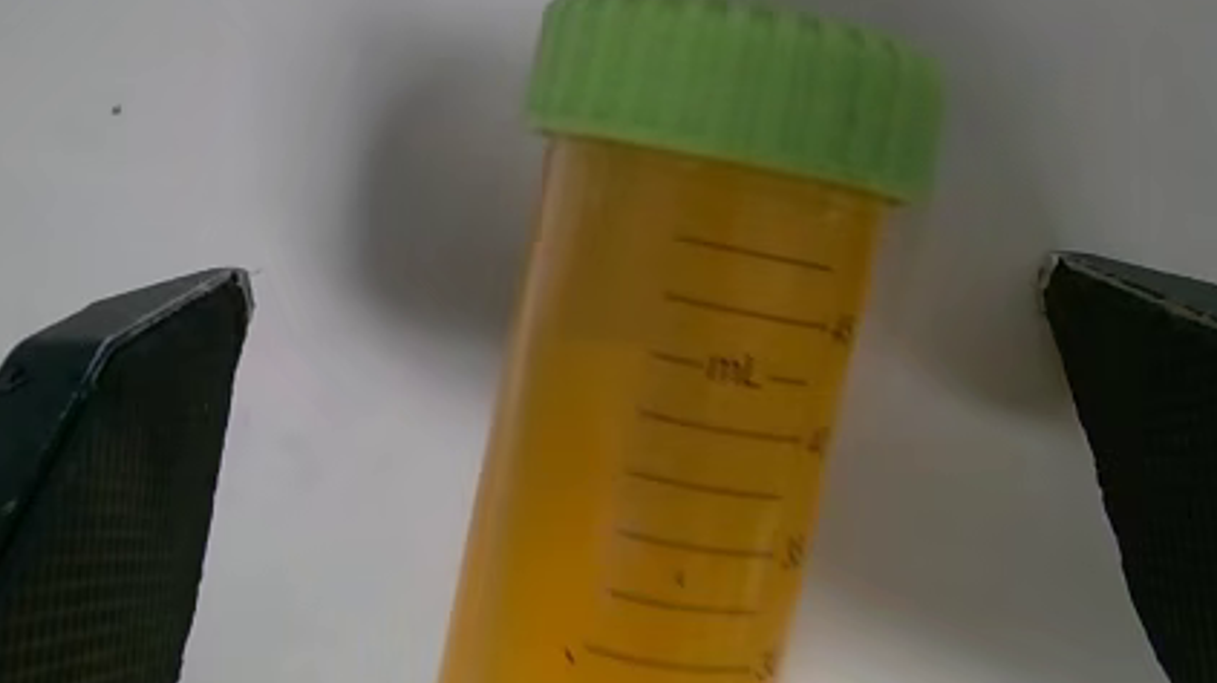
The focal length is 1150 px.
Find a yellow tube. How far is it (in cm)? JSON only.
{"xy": [670, 456], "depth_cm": 9.1}
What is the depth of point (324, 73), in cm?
12.7
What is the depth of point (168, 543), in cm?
8.0
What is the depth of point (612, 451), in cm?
9.2
